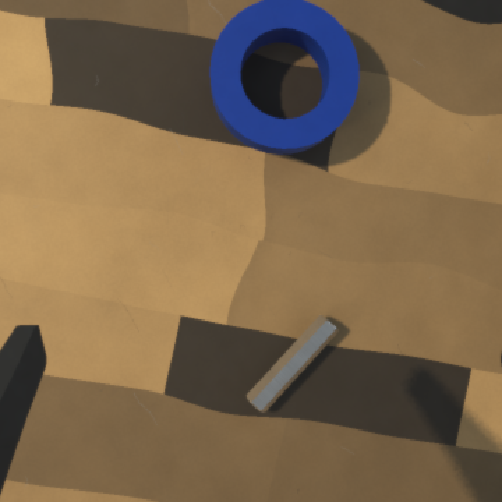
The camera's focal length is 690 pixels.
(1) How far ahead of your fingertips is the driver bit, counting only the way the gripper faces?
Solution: About 8.9 cm.
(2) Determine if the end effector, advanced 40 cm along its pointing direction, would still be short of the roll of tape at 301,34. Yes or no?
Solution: No.
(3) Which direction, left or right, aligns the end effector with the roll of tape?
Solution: Right.
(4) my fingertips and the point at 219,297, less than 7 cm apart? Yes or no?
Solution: No.
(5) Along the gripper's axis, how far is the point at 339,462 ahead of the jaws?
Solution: About 7.6 cm.
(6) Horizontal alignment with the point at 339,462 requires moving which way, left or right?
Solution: Right.
